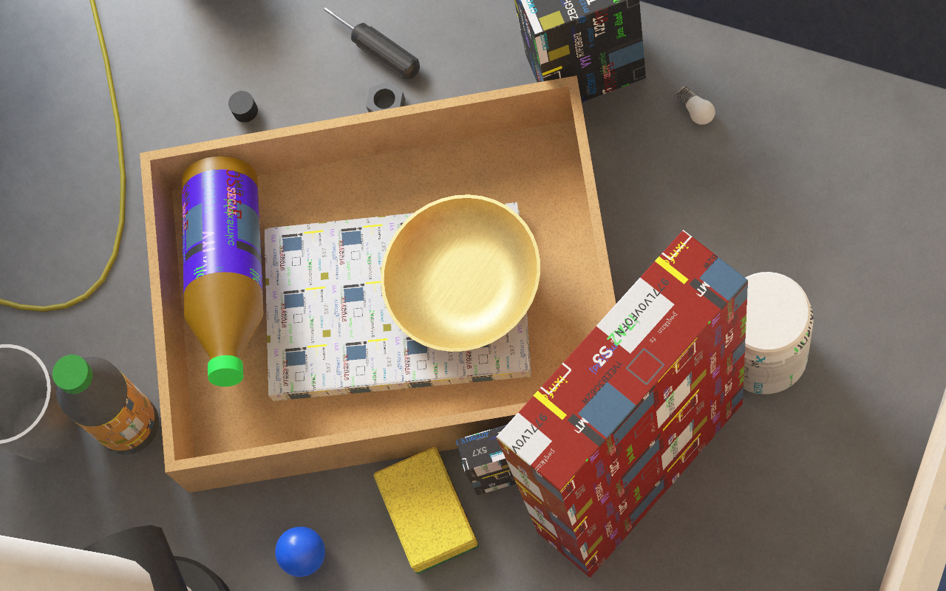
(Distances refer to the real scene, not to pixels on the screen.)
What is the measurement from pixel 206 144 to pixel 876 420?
0.640 m

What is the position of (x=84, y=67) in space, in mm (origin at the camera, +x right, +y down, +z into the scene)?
(-376, -221, 1817)

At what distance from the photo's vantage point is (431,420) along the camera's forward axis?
1.578 meters

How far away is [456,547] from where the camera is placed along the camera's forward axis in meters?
1.588

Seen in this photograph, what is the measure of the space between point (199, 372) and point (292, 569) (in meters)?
0.214

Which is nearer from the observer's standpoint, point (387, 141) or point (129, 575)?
point (129, 575)

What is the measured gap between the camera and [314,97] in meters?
1.775

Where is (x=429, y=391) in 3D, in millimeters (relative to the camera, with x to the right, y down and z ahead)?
(-38, 85, 1662)

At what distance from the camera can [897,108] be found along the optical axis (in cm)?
169.9

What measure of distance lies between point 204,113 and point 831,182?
1.936 ft

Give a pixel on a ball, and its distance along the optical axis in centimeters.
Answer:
(300, 551), 158.8 centimeters

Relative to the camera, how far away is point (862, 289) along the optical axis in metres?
1.647

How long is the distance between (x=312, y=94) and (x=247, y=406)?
12.23 inches

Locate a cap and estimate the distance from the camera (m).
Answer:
(242, 106), 1.760 m

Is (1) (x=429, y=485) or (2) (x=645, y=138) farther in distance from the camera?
(2) (x=645, y=138)

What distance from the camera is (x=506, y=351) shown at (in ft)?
5.400

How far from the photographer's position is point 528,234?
1638mm

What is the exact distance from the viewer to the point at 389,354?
1.658 meters

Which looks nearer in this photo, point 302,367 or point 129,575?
point 129,575
